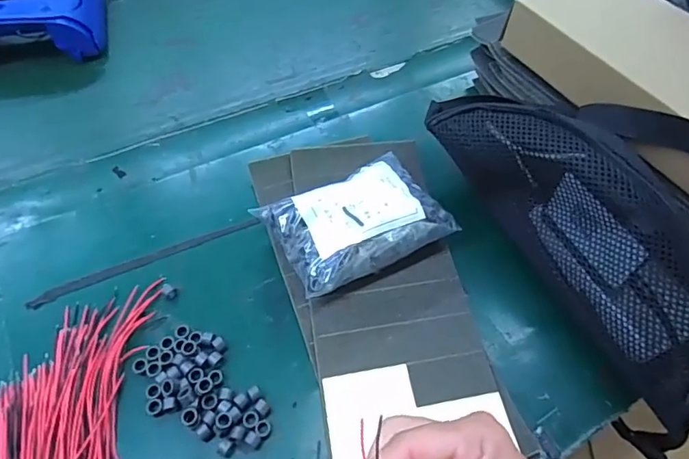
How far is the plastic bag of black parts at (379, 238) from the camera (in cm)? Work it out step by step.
Edge pixels: (250, 209), (459, 229)
Actual size ≈ 17.6 cm
Apparent size = √((459 − 250)² + (229 − 209)²) = 210 px
Focal length ≈ 490 px
Depth = focal length × actual size / apparent size = 490 × 17.6 / 210 = 41.1 cm
